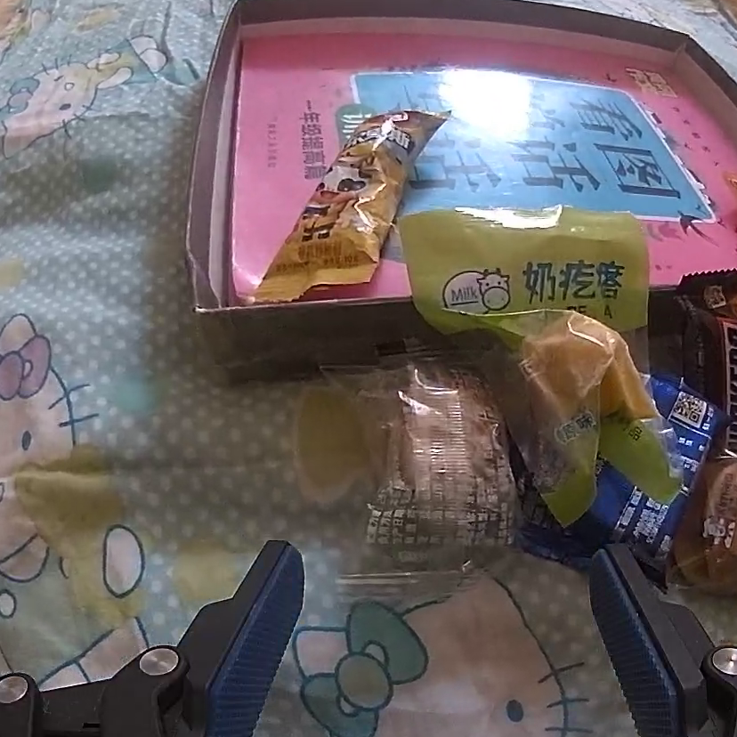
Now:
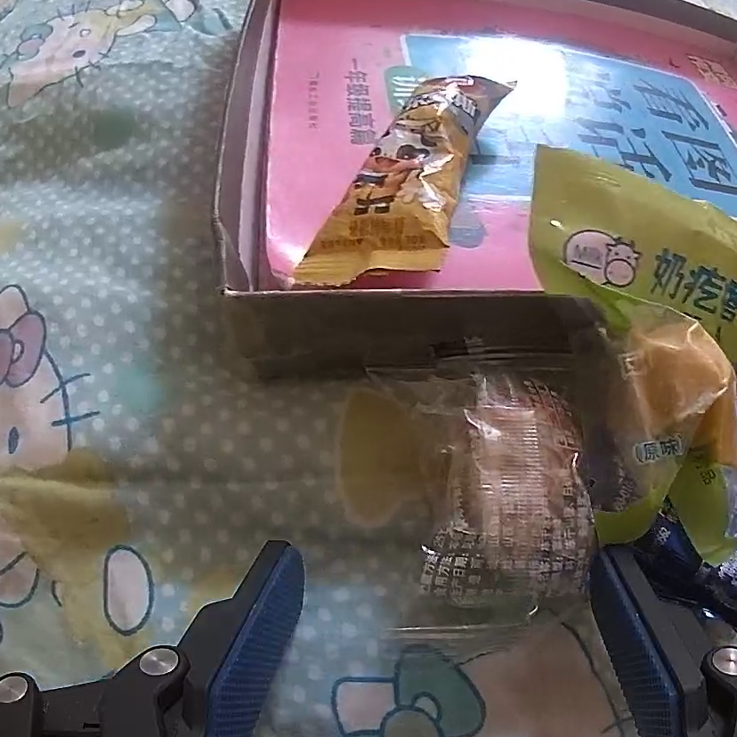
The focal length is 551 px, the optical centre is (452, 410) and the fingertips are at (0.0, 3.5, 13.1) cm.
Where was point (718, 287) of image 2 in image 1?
[590, 274]
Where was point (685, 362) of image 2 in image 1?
[572, 348]
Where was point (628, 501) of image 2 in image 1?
[560, 473]
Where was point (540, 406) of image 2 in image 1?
[463, 387]
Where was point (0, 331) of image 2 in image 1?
[11, 353]
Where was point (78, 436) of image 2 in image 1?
[81, 434]
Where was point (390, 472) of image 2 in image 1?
[341, 453]
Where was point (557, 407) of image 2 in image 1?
[478, 388]
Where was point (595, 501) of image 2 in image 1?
[524, 472]
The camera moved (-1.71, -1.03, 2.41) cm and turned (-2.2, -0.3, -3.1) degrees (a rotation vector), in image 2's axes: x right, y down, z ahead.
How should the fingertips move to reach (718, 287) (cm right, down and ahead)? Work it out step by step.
Match in image 1: (590, 274)
Lens distortion: too large to triangulate
Depth by eye ≈ 12.3 cm
Right of the camera ≈ 6.6 cm
Down from the camera ≈ -3.1 cm
Offset = (right, down, depth) − fingertips = (6.6, -3.1, 12.3) − (0.0, 3.5, 13.1) = (6.6, -6.6, -0.8) cm
Between the fingers? no
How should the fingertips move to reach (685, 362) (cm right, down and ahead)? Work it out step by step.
Match in image 1: (572, 348)
Lens distortion: too large to triangulate
Depth by eye ≈ 11.4 cm
Right of the camera ≈ 5.2 cm
Down from the camera ≈ -1.1 cm
Offset = (right, down, depth) − fingertips = (5.2, -1.1, 11.4) − (0.0, 3.5, 13.1) = (5.2, -4.6, -1.7) cm
Between the fingers? no
